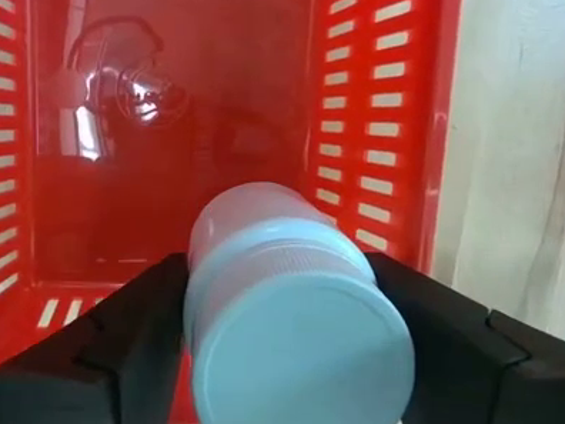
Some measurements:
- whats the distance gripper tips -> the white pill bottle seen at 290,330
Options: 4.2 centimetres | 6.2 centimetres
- 4.2 centimetres
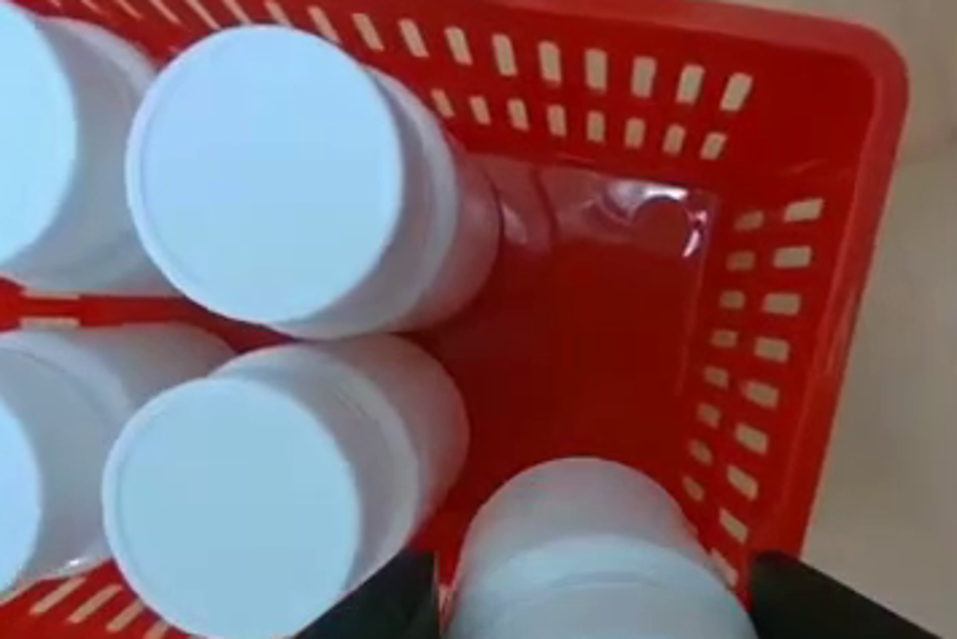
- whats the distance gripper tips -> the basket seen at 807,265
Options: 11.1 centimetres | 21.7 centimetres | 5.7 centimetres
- 5.7 centimetres
